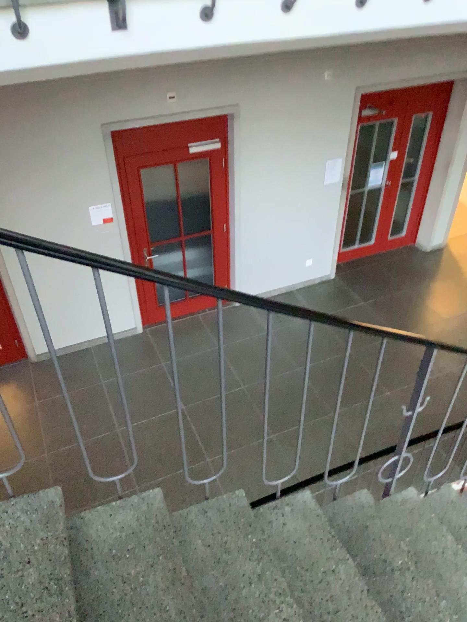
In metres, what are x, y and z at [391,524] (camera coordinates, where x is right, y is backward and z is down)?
(0.68, -2.19, 0.94)

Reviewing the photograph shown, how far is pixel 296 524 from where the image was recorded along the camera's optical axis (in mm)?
1949

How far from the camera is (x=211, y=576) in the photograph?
5.20 ft

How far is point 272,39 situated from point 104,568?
1.73 m

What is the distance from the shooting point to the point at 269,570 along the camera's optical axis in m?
1.67

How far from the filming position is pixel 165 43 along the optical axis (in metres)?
1.62

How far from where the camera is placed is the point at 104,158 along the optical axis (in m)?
4.85

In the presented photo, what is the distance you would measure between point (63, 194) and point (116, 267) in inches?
164

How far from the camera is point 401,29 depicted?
1.89m

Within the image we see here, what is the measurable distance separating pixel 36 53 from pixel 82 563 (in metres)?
1.49

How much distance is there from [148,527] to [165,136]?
13.3 ft

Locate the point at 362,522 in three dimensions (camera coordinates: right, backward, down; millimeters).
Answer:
(536, -2119, 901)

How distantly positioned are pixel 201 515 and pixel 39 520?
588 mm

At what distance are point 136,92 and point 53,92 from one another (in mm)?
725

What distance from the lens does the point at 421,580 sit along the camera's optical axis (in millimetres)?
1946

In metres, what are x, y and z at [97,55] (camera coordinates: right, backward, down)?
(-0.42, -1.58, -0.77)

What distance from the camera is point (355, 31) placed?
1.80m

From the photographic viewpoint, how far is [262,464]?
7.19 ft
